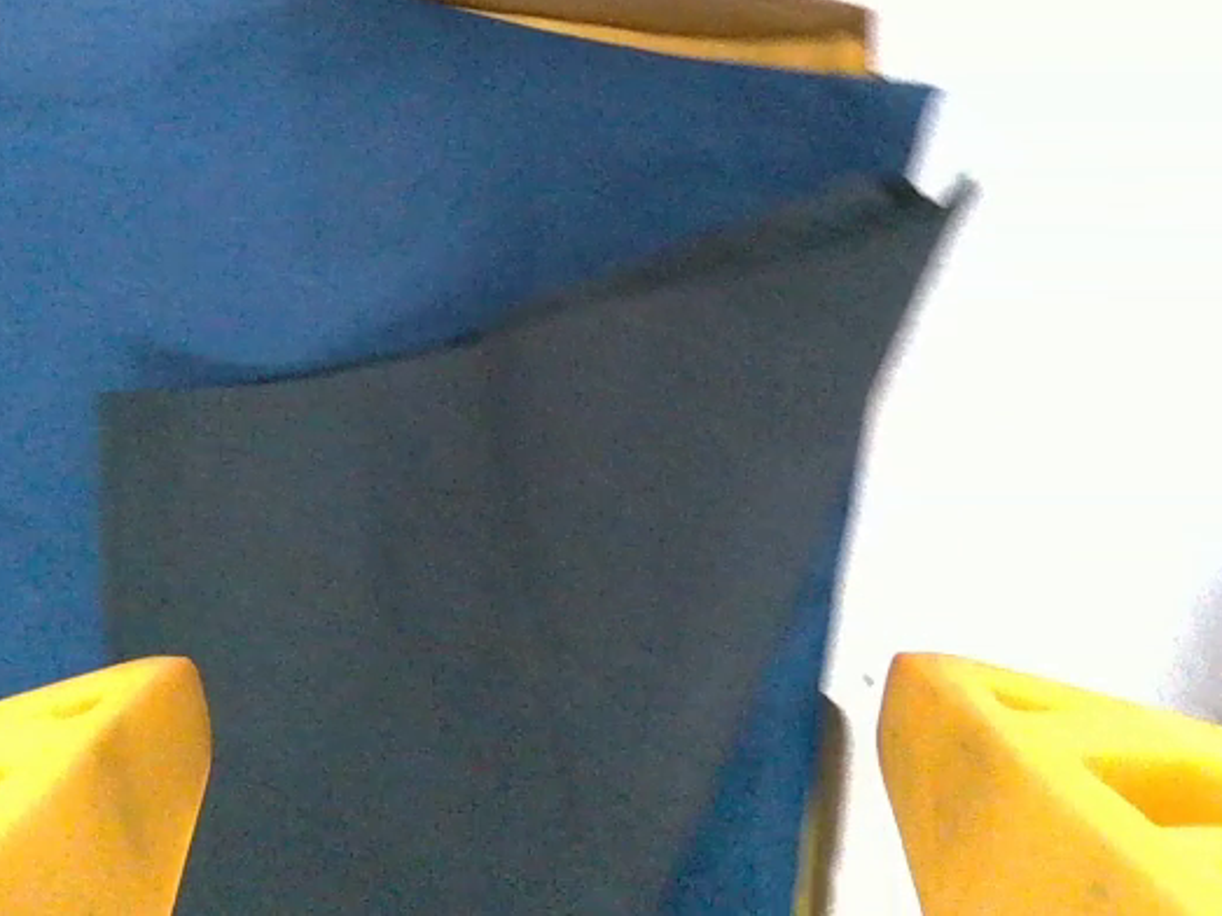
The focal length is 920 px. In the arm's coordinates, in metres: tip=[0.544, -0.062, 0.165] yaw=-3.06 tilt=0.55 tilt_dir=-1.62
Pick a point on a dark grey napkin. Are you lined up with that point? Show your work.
Dark grey napkin: pixel (477, 583)
Where the gripper would land: (500, 572)
Error right in the picture ≈ -0.004 m
Error up in the picture ≈ -0.003 m
Picture right, in the arm's axes = (cos(yaw), sin(yaw)) = (cos(-3.06), sin(-3.06)) = (-0.997, -0.082)
Picture up, in the arm's axes = (-sin(yaw), cos(yaw)) = (0.082, -0.997)
Move = error right · picture right + error up · picture up = -0.004 · (-0.997, -0.082) + (-0.003) · (0.082, -0.997) = (0.004, 0.003) m
Target = tip + move = (0.544, -0.062) + (0.004, 0.003) = (0.548, -0.059) m
Length of the move = √(0.004² + 0.003²) = 0.005 m
Lined up (within 0.02 m)? 0.005 < 0.02, so yes
